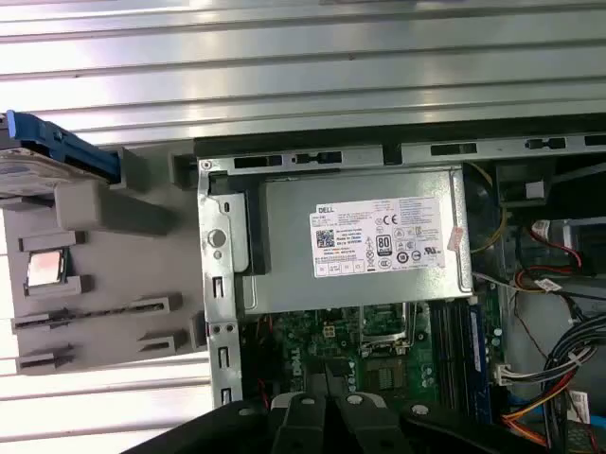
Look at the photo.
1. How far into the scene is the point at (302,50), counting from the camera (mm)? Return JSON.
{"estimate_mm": 385}
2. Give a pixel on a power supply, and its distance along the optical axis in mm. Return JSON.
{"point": [283, 246], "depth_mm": 218}
